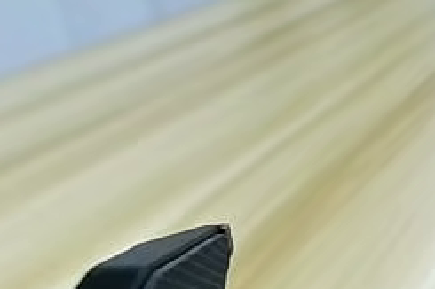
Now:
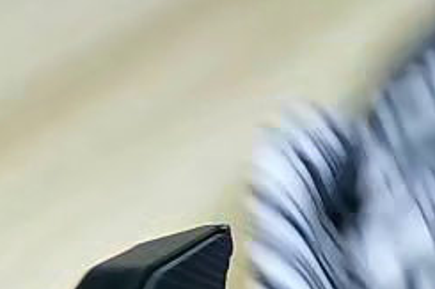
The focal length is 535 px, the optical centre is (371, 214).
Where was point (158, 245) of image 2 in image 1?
on the gripper
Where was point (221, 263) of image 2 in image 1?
on the gripper
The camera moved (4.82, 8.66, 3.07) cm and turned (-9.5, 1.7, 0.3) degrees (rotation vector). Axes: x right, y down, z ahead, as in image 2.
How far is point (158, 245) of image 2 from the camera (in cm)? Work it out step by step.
In image 1: it moves with the camera, so can't triangulate
Depth by eye: about 8.6 cm
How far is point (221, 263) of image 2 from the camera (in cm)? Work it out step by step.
In image 1: it moves with the camera, so can't triangulate
Depth by eye: about 9.7 cm
